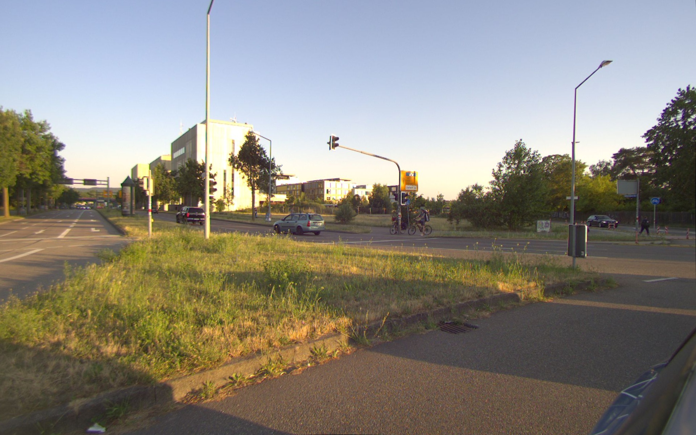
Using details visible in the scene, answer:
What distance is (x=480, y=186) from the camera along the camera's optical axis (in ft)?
103

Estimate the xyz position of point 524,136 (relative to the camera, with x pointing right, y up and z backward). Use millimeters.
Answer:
(15741, 6436, -31319)

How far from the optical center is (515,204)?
101 ft

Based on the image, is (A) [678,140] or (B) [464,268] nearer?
(B) [464,268]

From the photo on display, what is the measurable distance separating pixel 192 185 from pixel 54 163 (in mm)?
23733

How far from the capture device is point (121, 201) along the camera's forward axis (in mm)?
46370

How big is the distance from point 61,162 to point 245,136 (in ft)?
97.4

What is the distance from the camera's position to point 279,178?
149 ft

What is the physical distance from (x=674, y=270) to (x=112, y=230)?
29017mm

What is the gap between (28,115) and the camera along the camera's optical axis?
47.0 m

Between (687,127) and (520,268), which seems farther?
(687,127)

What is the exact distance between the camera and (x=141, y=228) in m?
24.2

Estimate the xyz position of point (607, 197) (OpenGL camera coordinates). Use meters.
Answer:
(47.52, 2.83, -64.81)

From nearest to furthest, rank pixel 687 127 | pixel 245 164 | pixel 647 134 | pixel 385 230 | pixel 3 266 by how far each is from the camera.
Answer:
pixel 3 266 → pixel 385 230 → pixel 245 164 → pixel 687 127 → pixel 647 134

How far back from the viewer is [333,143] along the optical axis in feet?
72.3

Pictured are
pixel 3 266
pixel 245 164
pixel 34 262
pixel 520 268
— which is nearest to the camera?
pixel 520 268

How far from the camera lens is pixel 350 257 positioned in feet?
31.8

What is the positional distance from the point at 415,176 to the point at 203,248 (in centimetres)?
1888

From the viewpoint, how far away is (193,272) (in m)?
7.20

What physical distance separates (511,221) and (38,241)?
32.6 m

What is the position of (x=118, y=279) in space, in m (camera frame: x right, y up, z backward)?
(-3.62, -1.03, -5.80)

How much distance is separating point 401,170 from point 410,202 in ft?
22.9

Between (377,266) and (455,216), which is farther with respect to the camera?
(455,216)
